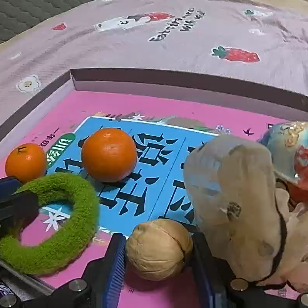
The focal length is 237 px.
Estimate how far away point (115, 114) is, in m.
0.237
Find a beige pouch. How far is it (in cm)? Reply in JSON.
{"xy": [258, 211], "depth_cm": 7.6}
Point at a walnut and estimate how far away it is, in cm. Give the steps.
Position in the image: (159, 248)
Opposite edges: (127, 257), (192, 241)
Size in the image = sqrt((192 - 127)^2 + (257 - 241)^2) = 67 px
Real size ≈ 3.1 cm
Distance = focal length * real size / size in the image = 237 * 3.1 / 67 = 11.0 cm
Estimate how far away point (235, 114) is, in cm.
22.0
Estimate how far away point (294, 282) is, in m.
0.075
